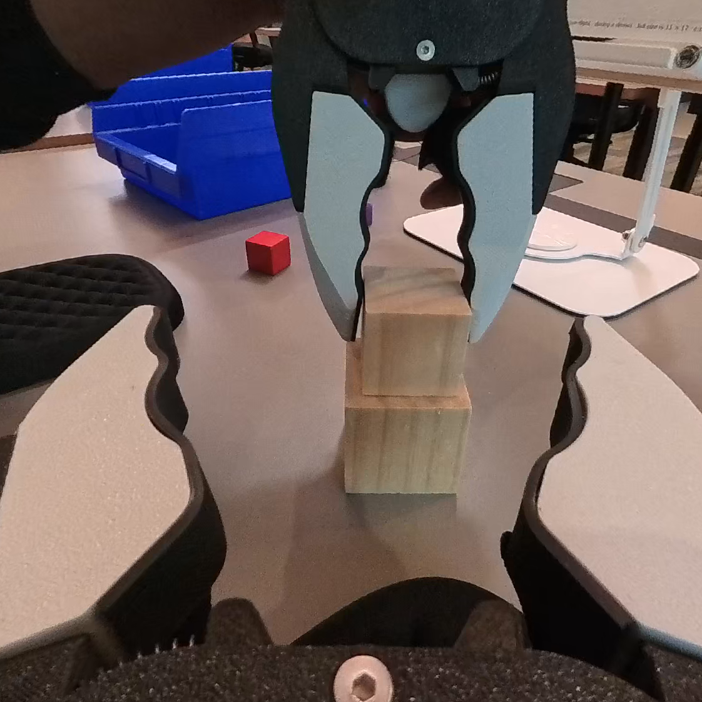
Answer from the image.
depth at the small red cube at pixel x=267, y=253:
15.4 inches
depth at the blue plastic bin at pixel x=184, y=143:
17.4 inches
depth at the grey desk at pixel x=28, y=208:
20.5 inches
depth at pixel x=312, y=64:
6.5 inches
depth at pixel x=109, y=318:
12.2 inches
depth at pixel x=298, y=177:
7.0 inches
